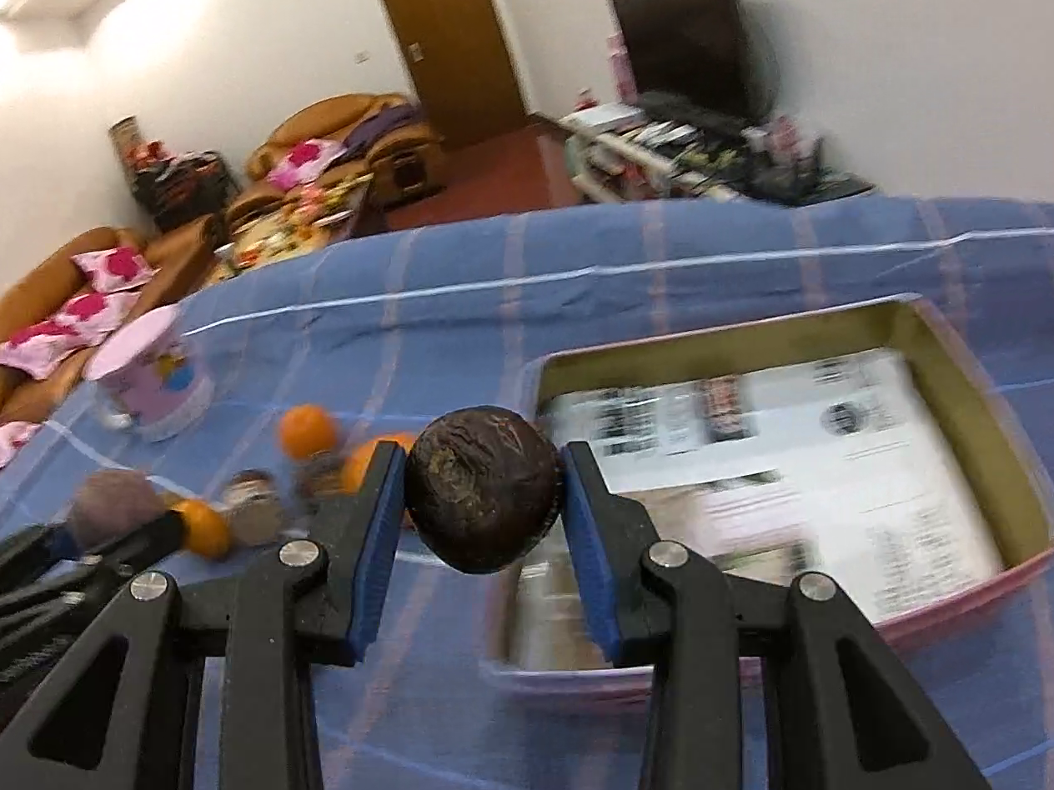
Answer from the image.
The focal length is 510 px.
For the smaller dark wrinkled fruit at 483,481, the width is 3.6 cm.
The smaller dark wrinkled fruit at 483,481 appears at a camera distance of 10.5 cm.
